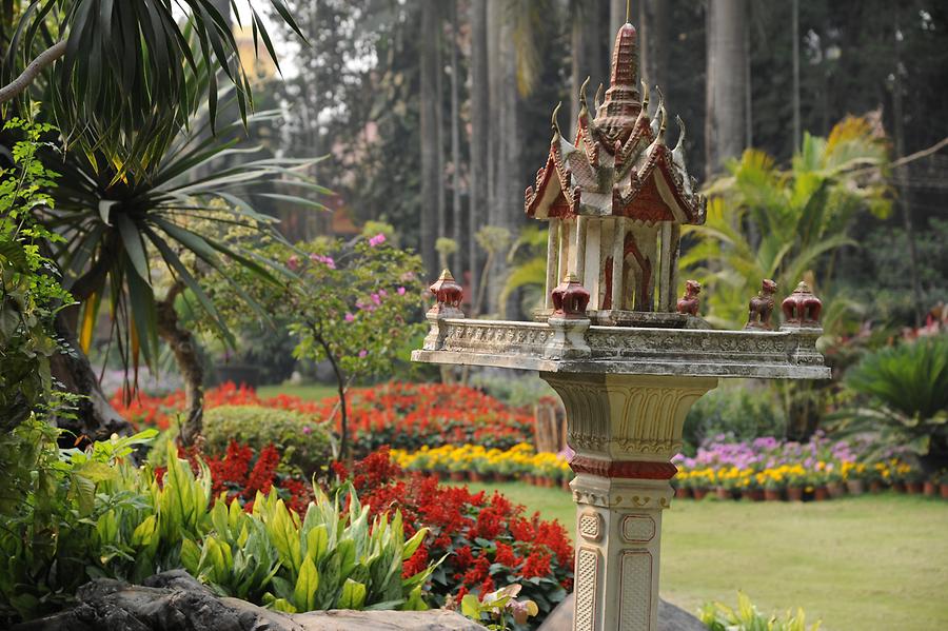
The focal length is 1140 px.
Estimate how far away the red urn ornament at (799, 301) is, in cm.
553.9
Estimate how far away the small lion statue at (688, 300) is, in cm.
633.8
